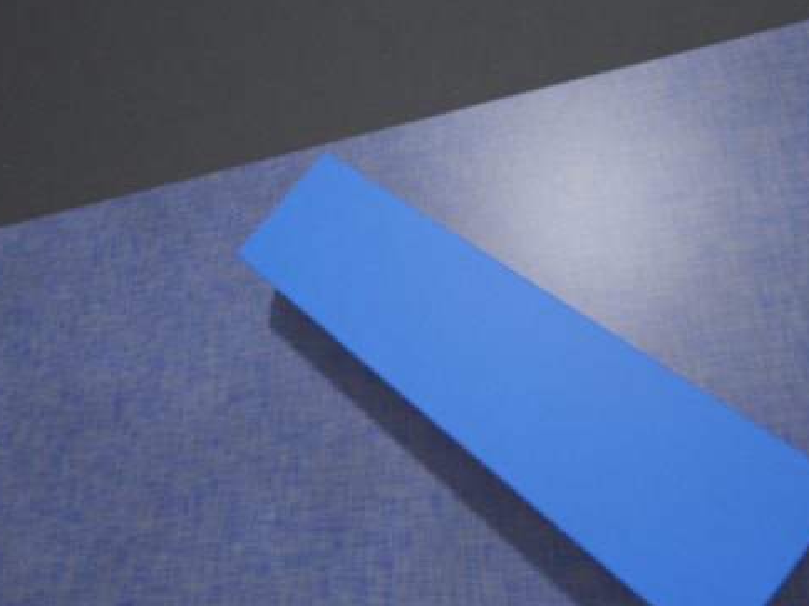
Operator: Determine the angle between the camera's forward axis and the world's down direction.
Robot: 33 degrees
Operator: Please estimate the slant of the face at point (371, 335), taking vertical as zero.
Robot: 90 degrees
